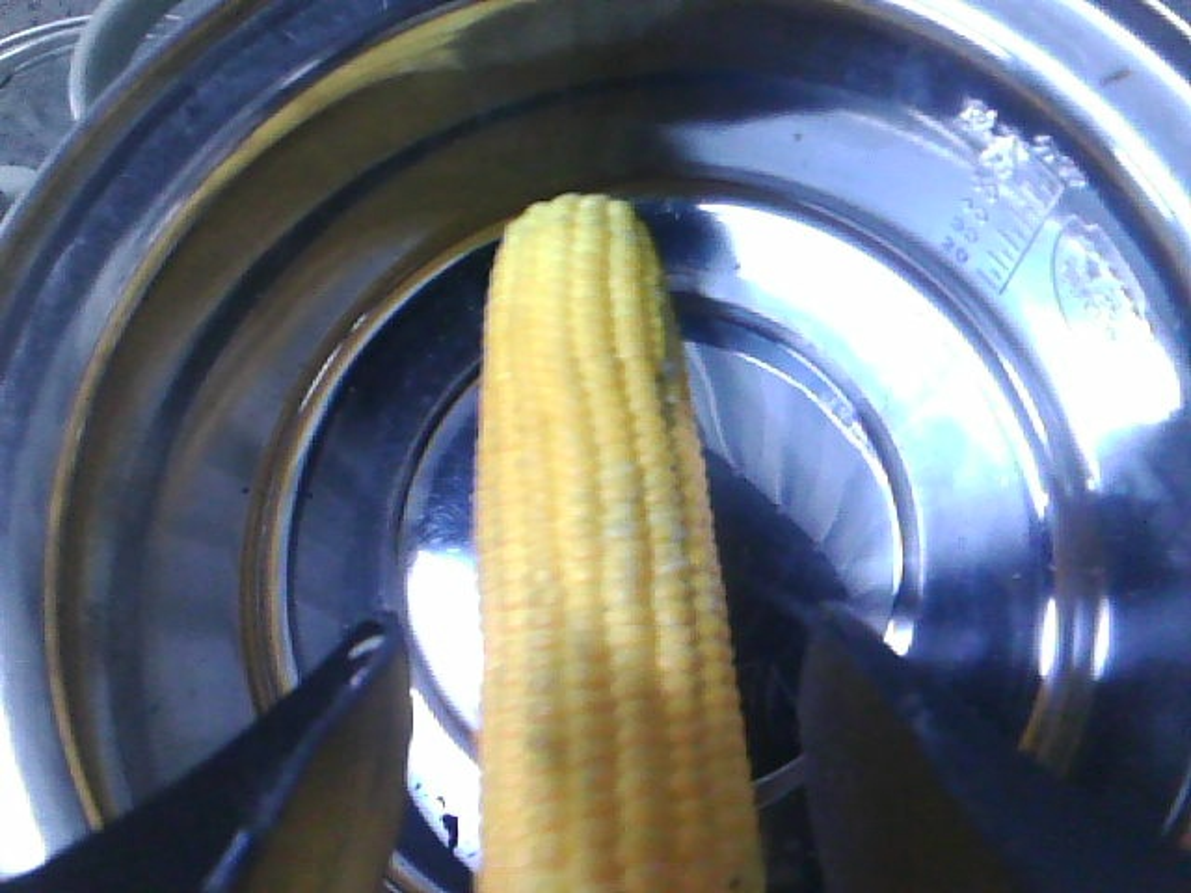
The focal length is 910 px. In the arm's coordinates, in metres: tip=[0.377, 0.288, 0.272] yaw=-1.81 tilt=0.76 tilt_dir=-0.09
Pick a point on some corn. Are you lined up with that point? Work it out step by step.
Corn: at (615, 761)
Going straight down, the gripper lands at: (626, 690)
Offset right in the picture ≈ -0.002 m
Offset up in the picture ≈ -0.010 m
Picture right, in the arm's axes = (cos(yaw), sin(yaw)) = (cos(-1.81), sin(-1.81)) = (-0.237, -0.972)
Picture up, in the arm's axes = (-sin(yaw), cos(yaw)) = (0.972, -0.237)
Move = offset right · picture right + offset up · picture up = -0.002 · (-0.237, -0.972) + (-0.010) · (0.972, -0.237) = (-0.009, 0.004) m
Goal = tip + move = (0.377, 0.288) + (-0.009, 0.004) = (0.368, 0.292) m
Distance to move = √((-0.009)² + 0.004²) = 0.010 m
Lined up (within 0.02 m)? 0.010 < 0.02, so yes
